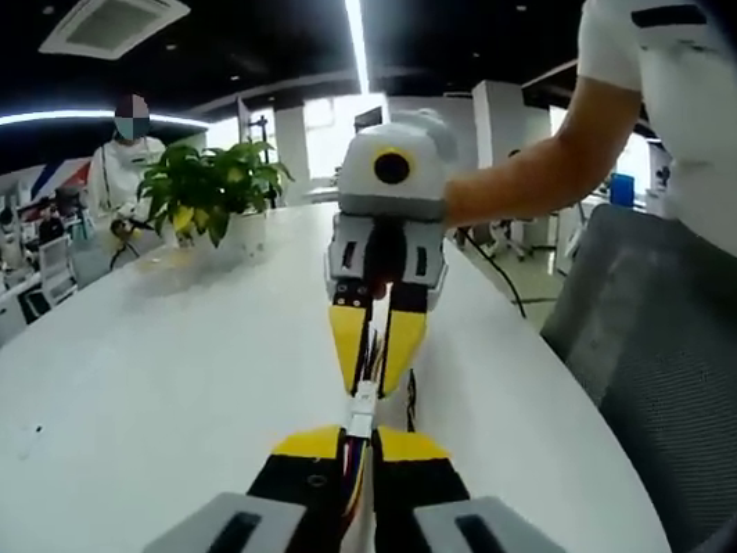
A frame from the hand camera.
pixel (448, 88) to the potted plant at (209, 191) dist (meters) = 5.83
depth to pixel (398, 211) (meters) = 0.21
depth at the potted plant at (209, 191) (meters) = 0.55
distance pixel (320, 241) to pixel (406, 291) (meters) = 0.66
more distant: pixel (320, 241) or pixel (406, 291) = pixel (320, 241)
